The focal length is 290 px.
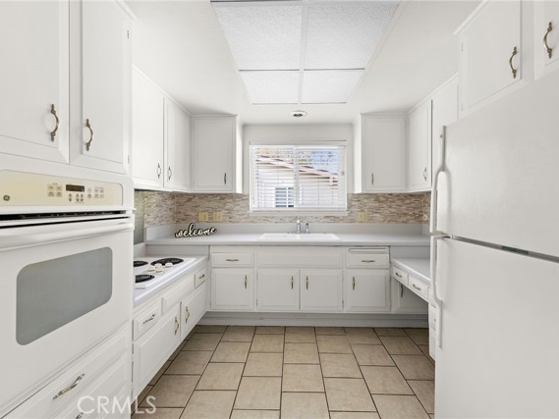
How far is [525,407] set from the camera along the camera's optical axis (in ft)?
2.42

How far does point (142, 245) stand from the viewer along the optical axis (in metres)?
2.80

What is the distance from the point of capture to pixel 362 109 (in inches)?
115

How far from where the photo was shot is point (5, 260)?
2.39 feet

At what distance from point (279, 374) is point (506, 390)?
1.64m

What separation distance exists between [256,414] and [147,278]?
1.06 meters

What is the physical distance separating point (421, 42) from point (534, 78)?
76 centimetres

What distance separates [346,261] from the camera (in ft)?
9.44

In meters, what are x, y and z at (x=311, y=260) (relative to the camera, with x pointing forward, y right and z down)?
(2.90, 0.32, 0.51)

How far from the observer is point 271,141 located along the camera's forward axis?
11.7ft

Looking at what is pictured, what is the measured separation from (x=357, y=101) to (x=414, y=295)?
6.30 feet

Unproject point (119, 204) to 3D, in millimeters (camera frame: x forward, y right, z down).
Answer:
(1233, -659, -20)

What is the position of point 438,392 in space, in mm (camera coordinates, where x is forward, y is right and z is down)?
(1209, 666, 764)

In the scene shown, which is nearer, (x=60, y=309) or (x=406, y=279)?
(x=60, y=309)

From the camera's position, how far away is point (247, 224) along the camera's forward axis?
3550 mm

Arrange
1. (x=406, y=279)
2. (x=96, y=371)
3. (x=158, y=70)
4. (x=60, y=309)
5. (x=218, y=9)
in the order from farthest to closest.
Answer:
(x=406, y=279), (x=158, y=70), (x=218, y=9), (x=96, y=371), (x=60, y=309)

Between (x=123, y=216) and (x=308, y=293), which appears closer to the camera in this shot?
(x=123, y=216)

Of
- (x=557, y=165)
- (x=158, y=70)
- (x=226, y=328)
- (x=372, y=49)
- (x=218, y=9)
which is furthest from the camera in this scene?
(x=226, y=328)

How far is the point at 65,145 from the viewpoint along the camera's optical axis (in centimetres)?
98

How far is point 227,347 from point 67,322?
184 centimetres

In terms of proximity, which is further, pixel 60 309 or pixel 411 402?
pixel 411 402

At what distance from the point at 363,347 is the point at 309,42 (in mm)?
2402

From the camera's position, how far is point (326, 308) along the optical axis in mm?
2886
